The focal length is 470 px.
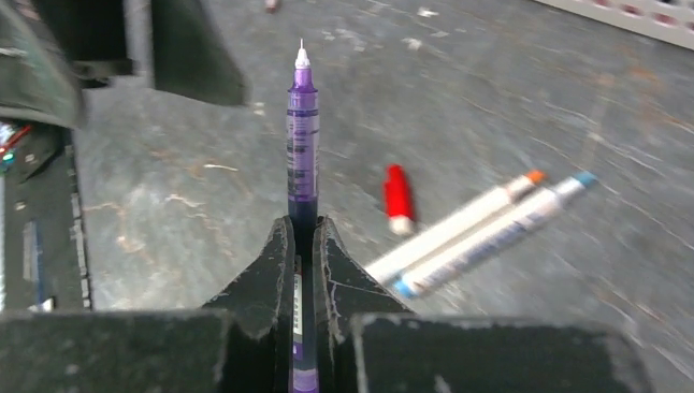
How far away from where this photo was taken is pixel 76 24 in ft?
0.71

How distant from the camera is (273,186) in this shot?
0.33 metres

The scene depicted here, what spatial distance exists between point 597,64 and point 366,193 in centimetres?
14.4

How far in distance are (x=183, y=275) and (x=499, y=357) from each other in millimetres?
339

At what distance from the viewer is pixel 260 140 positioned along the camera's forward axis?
34.8cm

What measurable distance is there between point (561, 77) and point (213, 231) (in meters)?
0.25

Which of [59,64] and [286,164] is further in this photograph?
[286,164]

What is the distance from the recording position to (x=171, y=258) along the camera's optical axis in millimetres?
352

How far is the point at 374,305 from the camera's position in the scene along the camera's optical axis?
81 millimetres

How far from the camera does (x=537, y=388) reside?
33 mm

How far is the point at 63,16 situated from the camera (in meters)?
0.21

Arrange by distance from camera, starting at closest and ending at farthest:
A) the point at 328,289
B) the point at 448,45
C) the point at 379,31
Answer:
the point at 328,289
the point at 448,45
the point at 379,31

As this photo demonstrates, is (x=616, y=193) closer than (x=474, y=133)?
Yes

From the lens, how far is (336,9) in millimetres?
355

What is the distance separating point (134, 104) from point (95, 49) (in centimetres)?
22.9

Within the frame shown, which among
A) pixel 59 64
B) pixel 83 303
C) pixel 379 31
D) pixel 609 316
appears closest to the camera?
pixel 59 64

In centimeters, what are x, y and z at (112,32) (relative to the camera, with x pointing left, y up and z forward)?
(12.6, 8.8, 23.6)

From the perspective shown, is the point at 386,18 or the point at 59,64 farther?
the point at 386,18

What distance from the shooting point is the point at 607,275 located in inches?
8.75

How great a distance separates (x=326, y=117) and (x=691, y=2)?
20.4cm

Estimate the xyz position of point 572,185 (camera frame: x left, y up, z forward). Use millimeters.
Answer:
(-109, 6, 235)

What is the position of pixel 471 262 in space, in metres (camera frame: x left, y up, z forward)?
(-0.064, -0.034, 0.250)

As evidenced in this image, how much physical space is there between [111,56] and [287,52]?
0.512 ft
